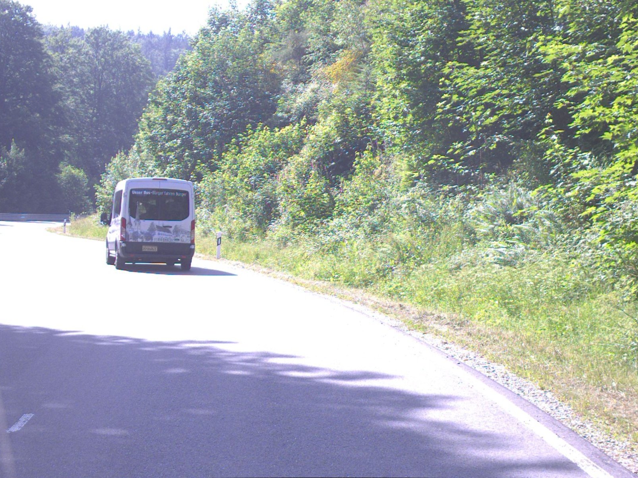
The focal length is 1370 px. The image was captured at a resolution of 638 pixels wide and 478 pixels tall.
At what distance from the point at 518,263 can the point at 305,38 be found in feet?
171

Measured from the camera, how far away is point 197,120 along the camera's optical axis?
76.5 meters

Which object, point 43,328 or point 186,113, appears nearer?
point 43,328

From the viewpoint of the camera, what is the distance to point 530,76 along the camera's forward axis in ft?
105

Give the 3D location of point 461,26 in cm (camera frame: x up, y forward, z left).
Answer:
(572, 3696, -385)

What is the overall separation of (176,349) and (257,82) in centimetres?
6159

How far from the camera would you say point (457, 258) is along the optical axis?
29.3 m

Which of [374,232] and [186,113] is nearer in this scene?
[374,232]

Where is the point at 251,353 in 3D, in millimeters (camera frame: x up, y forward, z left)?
(-1253, 15044, 748)

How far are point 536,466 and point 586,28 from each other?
1927cm

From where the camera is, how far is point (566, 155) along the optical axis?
27.0 m

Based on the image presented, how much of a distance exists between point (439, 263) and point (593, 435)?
20.0 metres

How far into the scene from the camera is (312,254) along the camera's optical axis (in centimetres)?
4148

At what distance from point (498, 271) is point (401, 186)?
14884mm

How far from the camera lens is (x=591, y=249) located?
21.5m

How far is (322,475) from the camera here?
8.15 metres

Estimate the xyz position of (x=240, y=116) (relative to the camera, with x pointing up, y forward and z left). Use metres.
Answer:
(6.66, 74.60, 4.28)

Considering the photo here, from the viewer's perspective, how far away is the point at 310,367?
45.2ft

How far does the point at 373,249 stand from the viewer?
3622 cm

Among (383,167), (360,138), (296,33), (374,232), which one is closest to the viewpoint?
(374,232)

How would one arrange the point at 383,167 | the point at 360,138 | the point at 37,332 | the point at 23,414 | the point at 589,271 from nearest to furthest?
the point at 23,414 → the point at 37,332 → the point at 589,271 → the point at 383,167 → the point at 360,138

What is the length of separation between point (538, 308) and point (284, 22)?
194 ft

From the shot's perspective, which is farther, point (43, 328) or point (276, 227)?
point (276, 227)
